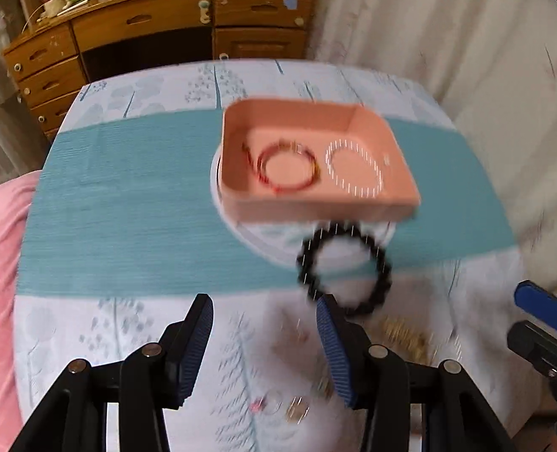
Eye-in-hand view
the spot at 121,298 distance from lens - 18.3 cm
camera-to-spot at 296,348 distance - 18.8 cm
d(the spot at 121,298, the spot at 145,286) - 2.4 cm
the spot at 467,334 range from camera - 20.9 cm
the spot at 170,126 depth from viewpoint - 27.5 cm
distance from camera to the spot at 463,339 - 20.6 cm
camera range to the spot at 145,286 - 19.2 cm
